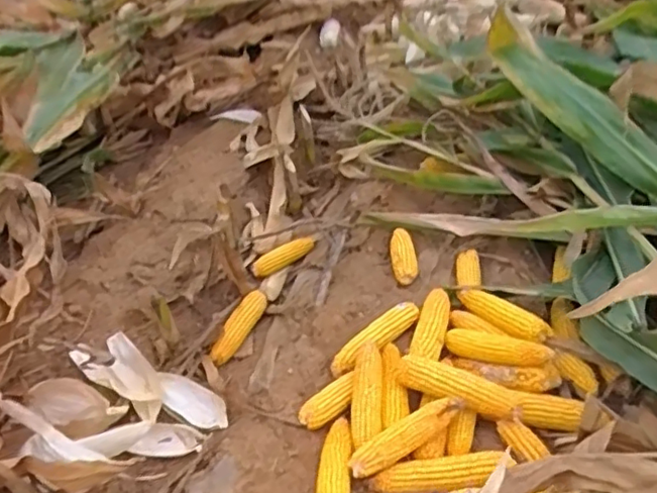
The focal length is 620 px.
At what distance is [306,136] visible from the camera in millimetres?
1546

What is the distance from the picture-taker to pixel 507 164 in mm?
1277

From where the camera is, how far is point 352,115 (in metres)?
1.634

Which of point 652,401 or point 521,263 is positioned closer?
point 652,401

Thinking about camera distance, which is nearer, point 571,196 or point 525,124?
point 571,196

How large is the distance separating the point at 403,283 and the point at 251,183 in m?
0.487

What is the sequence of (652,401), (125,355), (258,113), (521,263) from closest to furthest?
(652,401) → (125,355) → (521,263) → (258,113)

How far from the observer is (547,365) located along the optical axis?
3.288 feet

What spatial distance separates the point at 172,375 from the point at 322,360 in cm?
27.5

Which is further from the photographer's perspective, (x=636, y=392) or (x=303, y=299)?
(x=303, y=299)

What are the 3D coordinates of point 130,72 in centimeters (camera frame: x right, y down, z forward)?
(-58.9, -51.9, 183.6)

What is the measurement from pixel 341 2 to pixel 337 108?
0.775 m

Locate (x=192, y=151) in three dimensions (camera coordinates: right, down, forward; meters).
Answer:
(-0.353, -0.247, 1.598)

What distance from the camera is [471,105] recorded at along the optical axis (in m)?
1.444

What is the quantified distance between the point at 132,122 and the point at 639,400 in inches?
57.20

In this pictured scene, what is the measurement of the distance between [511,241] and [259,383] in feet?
1.922

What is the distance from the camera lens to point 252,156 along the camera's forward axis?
1481 mm

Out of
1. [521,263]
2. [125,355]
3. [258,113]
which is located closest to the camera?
[125,355]

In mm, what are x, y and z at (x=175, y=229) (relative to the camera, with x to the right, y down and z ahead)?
(-330, -36, 1326)

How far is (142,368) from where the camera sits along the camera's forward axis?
3.662 feet

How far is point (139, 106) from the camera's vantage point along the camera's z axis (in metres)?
1.842

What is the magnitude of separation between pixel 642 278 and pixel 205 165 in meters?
1.169

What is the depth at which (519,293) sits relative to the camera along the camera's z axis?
3.750 feet
